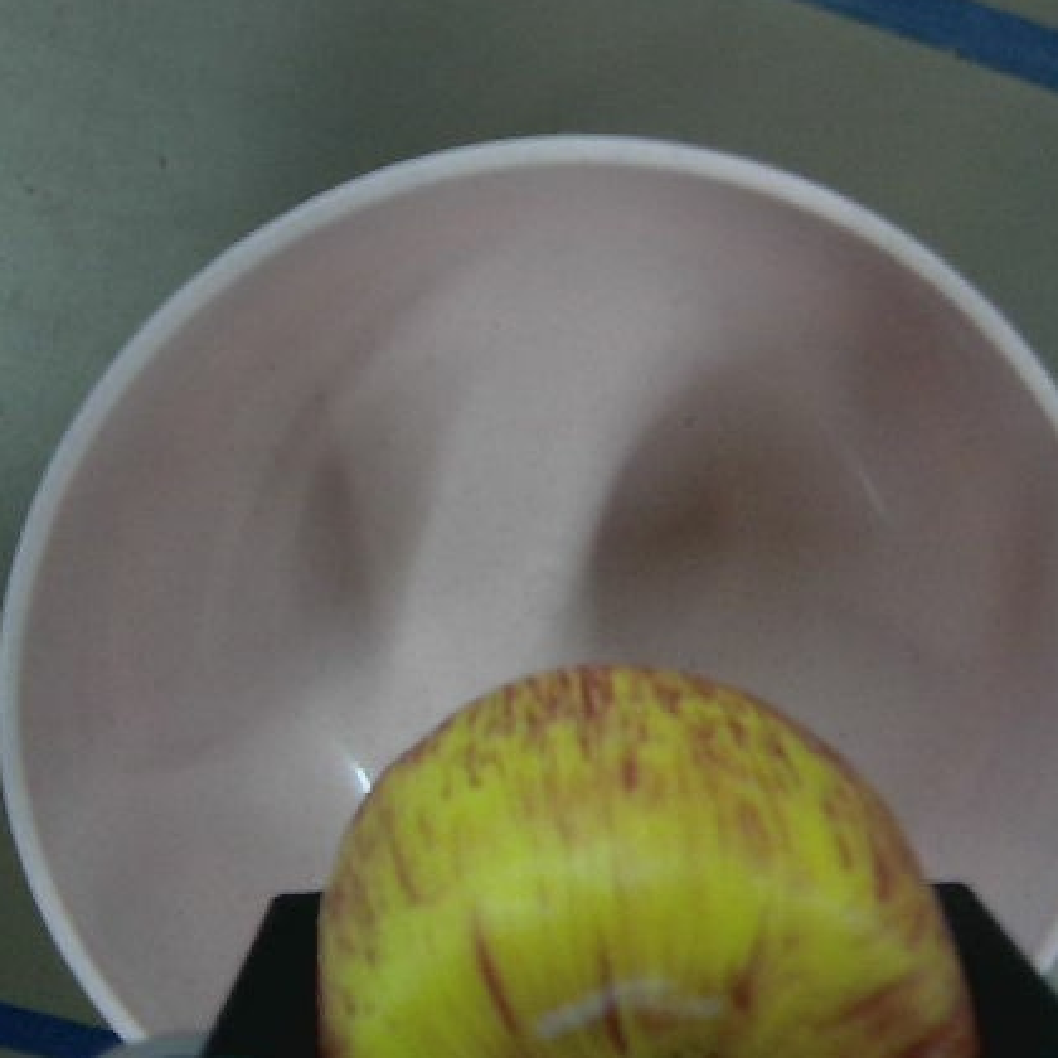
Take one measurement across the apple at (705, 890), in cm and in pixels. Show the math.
Real size ~ 6.9 cm
Opposite edges: (326, 890), (930, 890)
Size in pixels = 930 - 326 = 604 px
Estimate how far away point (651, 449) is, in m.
0.214
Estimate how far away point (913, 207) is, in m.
0.210
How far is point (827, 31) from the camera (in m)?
0.203
